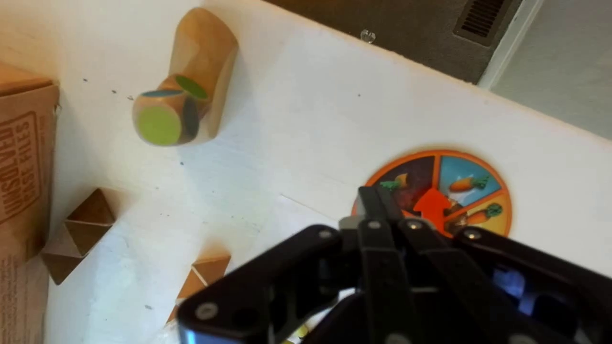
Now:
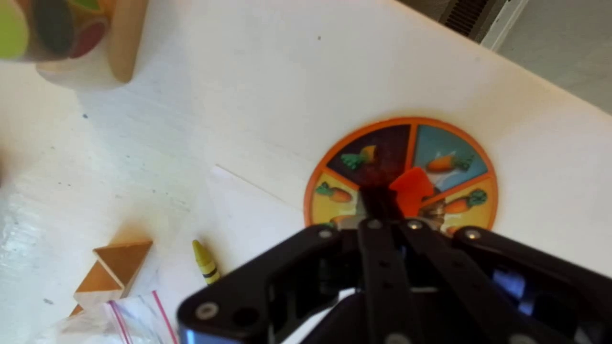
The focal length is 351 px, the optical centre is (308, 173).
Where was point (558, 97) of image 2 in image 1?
[555, 127]
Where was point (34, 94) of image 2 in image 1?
[145, 149]
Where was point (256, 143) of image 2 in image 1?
[312, 176]
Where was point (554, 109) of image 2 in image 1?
[552, 137]
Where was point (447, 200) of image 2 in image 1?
[469, 213]
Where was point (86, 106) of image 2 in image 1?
[182, 156]
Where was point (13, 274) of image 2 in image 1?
[122, 286]
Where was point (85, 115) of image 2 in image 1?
[181, 163]
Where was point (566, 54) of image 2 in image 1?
[587, 51]
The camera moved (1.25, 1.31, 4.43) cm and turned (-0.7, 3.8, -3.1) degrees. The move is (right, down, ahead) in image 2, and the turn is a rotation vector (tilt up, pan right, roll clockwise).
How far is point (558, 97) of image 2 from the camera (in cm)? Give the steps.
Same point in image 1: (555, 127)
Lens distortion: small
With the camera's turn undone = (555, 127) rotated by (0.7, -3.8, 3.1) degrees = (524, 137)
Shift in y = 137 - 97 = 40 px
Pixels from centre = 137 - 173 = -36 px
Depth = (focal length · move down - pixels from centre · move ahead) / shift = (351 · 1.31 - (-36) · 4.43) / 40 = (459.81 - (-159.48)) / 40 = 619.29 / 40 = 15.5 cm
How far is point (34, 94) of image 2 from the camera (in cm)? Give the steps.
Same point in image 1: (145, 149)
Lens distortion: small
With the camera's turn undone = (145, 149) rotated by (0.7, -3.8, 3.1) degrees = (117, 134)
Shift in x = 117 - 34 = 83 px
Pixels from centre = 117 - 308 = -191 px
Depth = (focal length · move right - pixels from centre · move ahead) / shift = (351 · 1.25 - (-191) · 4.43) / 83 = (438.75 - (-846.13)) / 83 = 1284.88 / 83 = 15.5 cm
